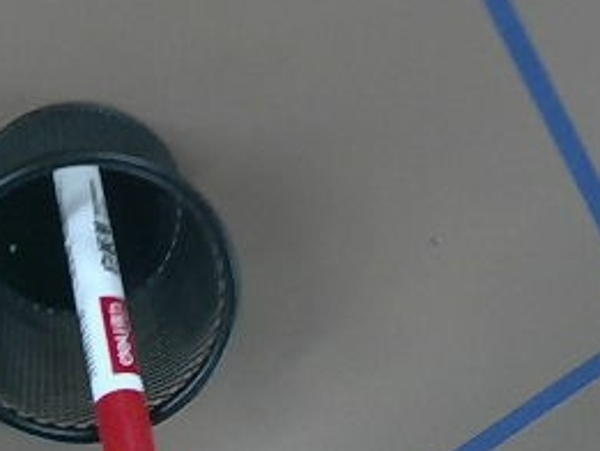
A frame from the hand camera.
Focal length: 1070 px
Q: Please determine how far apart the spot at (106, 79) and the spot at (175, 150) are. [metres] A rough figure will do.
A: Roughly 0.04 m.
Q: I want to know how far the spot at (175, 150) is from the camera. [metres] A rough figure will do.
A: Roughly 0.41 m.
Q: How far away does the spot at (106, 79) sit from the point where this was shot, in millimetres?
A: Roughly 397 mm.
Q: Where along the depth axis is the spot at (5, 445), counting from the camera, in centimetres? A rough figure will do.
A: Roughly 43 cm.
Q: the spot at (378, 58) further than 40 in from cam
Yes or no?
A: No.
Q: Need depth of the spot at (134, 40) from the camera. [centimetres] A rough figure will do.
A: Roughly 40 cm.
